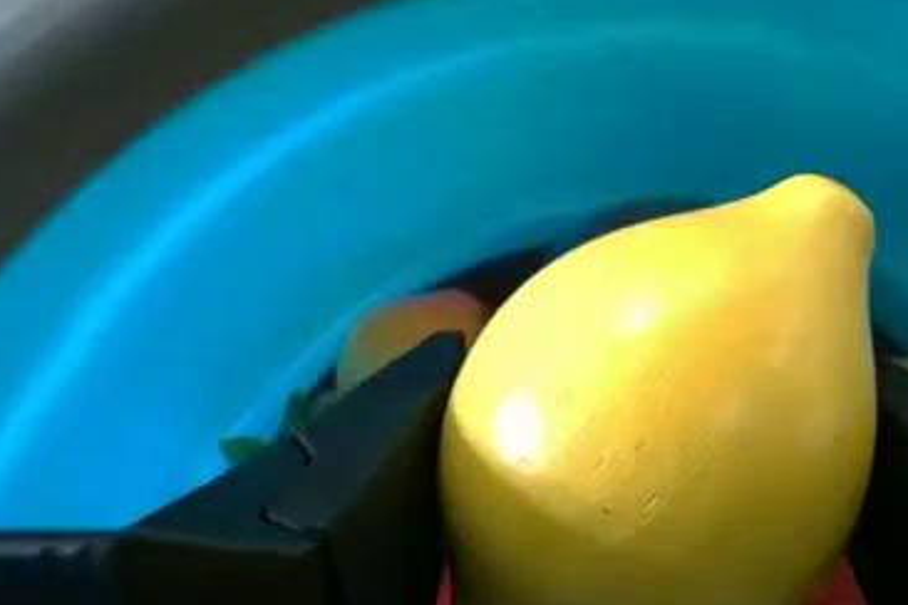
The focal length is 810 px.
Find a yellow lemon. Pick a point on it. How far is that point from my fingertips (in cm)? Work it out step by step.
Where the fingertips would meet: at (635, 385), depth: about 11.0 cm
Yellow lemon: at (661, 422), depth: about 7.6 cm
Ahead = object depth - fingertip depth = 7.6 - 11.0 = -3.4 cm
Right of the fingertips: about -0.1 cm
Down from the fingertips: about -0.2 cm
Straight-line distance = sqrt(ahead^2 + right^2 + down^2) = sqrt((-3.4)^2 + (-0.1)^2 + (-0.2)^2) = 3.4 cm
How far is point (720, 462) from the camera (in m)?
0.076
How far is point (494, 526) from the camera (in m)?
0.080
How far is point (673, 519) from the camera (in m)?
0.075
